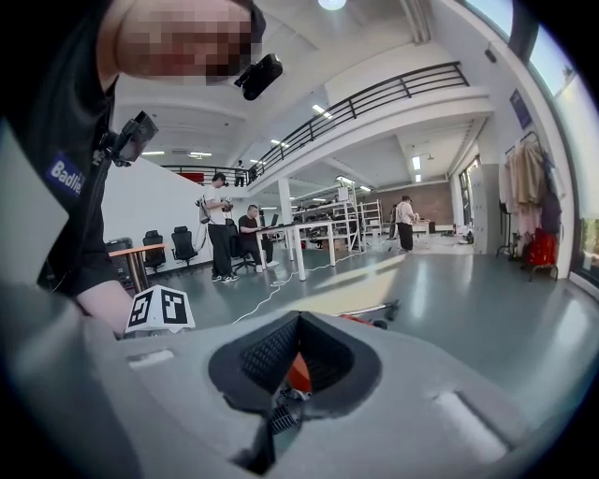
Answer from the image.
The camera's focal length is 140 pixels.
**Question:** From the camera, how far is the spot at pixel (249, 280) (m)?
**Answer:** About 2.00 meters.

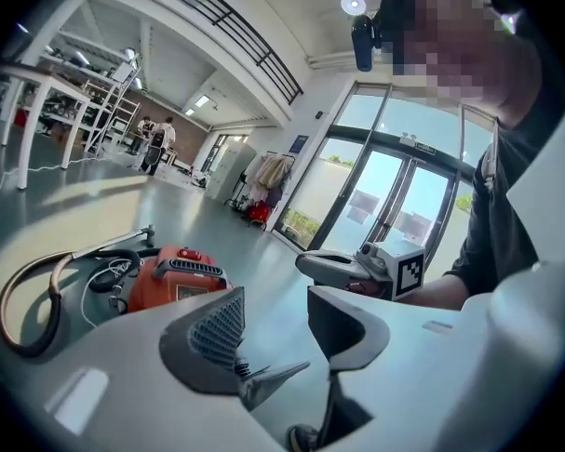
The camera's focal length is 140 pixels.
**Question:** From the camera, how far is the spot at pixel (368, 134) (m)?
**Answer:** About 2.12 meters.

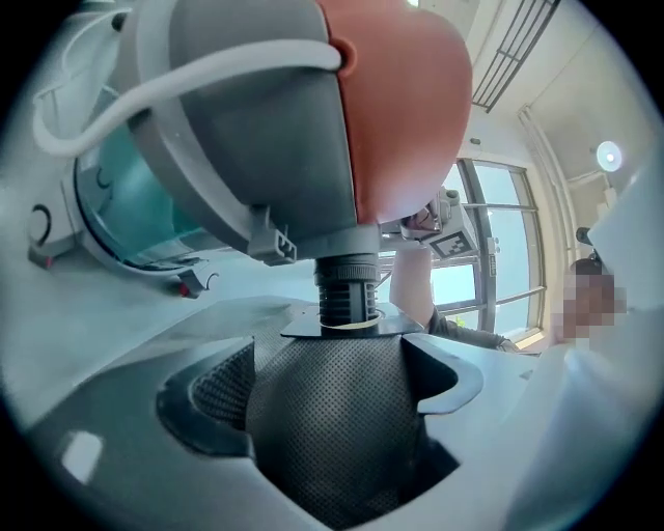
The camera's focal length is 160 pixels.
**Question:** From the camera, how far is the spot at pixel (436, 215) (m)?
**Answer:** About 0.18 meters.

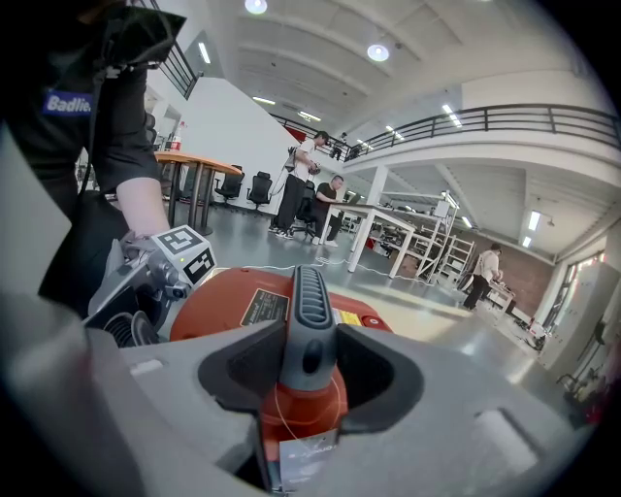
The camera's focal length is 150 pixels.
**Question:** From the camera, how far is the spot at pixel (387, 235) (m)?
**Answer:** About 3.49 meters.

